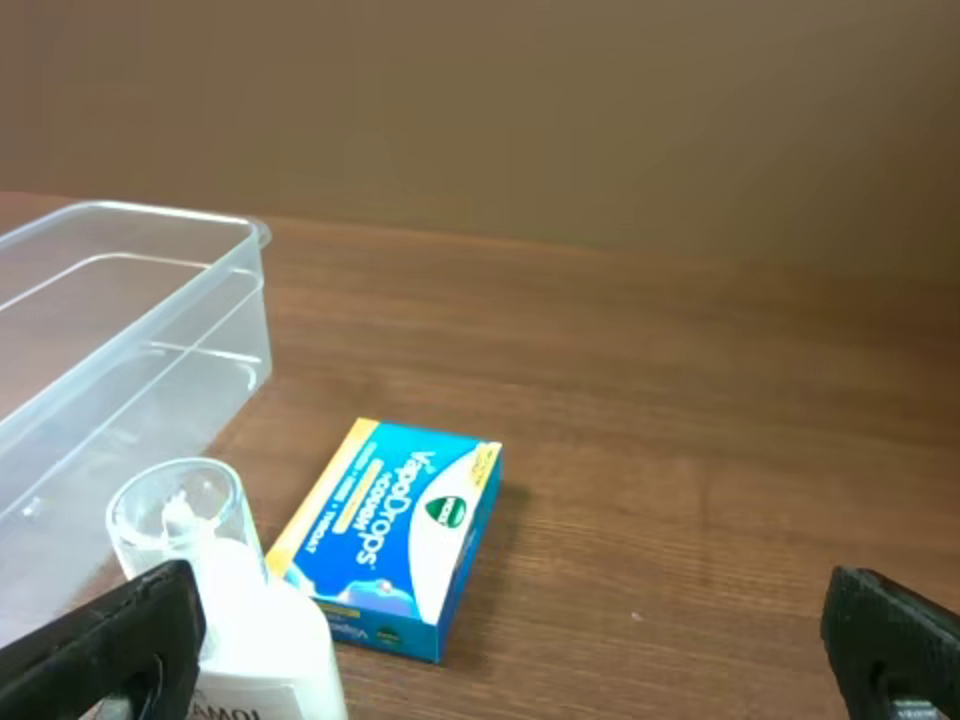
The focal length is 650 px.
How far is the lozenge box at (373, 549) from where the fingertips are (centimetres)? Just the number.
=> 20
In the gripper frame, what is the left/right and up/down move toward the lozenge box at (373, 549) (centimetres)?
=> left 7, then down 12
